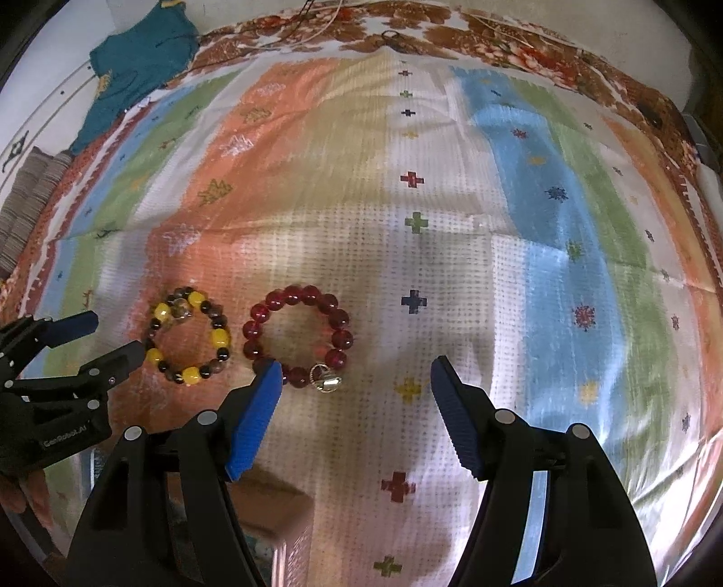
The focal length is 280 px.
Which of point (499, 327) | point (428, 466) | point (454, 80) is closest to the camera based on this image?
point (428, 466)

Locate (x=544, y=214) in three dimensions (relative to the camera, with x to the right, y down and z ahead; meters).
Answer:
(0.159, -0.070, 0.195)

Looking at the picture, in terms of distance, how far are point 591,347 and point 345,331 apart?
18.6 centimetres

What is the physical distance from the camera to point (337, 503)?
0.131 meters

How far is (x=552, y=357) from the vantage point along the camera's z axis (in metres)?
0.156

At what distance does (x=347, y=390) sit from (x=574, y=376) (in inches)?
6.32

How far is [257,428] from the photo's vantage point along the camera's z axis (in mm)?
84

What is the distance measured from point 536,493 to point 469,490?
0.054m

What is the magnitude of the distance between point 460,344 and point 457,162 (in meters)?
0.166

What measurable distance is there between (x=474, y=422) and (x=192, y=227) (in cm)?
24.4

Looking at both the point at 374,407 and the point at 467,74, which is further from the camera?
the point at 467,74

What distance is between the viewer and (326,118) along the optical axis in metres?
0.264

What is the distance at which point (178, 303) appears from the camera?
7.27 inches

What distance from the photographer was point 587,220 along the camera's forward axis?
0.195 metres

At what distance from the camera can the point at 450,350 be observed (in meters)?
0.162

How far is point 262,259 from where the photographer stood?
0.640 ft

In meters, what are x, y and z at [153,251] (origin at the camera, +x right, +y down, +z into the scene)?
(-0.186, -0.040, 0.196)

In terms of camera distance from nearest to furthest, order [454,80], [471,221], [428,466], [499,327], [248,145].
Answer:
[428,466]
[499,327]
[471,221]
[248,145]
[454,80]

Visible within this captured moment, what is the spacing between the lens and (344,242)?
0.193 m

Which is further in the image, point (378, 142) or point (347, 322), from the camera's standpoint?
point (378, 142)

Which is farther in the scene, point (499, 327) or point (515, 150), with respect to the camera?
point (515, 150)

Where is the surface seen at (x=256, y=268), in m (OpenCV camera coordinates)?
(-0.077, -0.020, 0.195)
